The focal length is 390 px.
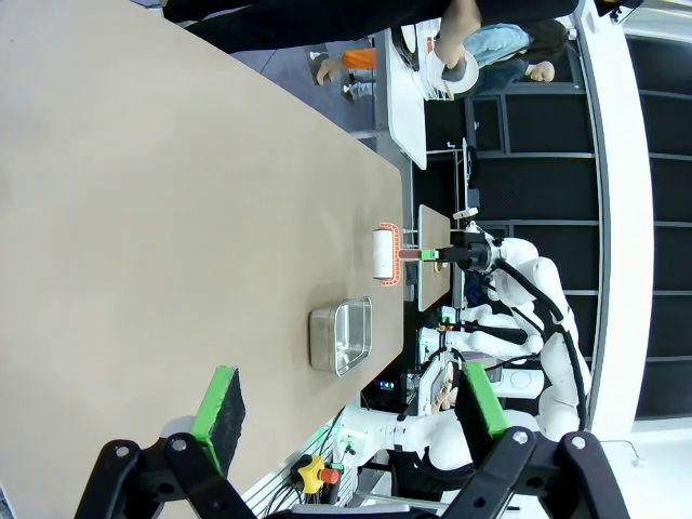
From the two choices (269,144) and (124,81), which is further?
(269,144)

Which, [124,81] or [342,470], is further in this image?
[342,470]

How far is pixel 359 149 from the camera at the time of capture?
0.876 m

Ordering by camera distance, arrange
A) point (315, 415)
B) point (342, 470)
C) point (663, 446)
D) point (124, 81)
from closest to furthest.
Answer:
point (124, 81), point (315, 415), point (342, 470), point (663, 446)

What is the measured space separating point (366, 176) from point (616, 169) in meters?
4.049

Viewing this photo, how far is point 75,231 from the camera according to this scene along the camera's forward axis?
27.2 centimetres

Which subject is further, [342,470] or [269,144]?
[342,470]

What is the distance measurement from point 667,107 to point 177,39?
17.283 feet

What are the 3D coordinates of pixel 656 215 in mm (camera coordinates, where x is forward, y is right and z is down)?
(3447, 3547, -566)

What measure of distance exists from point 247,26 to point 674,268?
4762 mm

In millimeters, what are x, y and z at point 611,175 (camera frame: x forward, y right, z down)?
(3574, 2946, -994)

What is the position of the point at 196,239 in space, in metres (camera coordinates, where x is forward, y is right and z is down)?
(0.415, -0.166, -0.029)

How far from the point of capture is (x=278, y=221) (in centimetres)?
57.1

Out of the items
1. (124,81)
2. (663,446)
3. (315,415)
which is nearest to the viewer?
(124,81)

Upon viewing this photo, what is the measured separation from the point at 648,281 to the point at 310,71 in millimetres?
4019

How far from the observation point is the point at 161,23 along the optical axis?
33.4cm

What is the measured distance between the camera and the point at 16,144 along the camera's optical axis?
21.3 cm

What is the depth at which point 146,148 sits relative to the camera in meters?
0.342

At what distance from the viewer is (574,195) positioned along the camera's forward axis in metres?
4.016

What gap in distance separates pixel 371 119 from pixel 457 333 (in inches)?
100.36

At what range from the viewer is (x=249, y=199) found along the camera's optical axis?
0.503 metres

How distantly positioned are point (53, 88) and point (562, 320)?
996 mm

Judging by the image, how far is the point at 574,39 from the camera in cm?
373.4
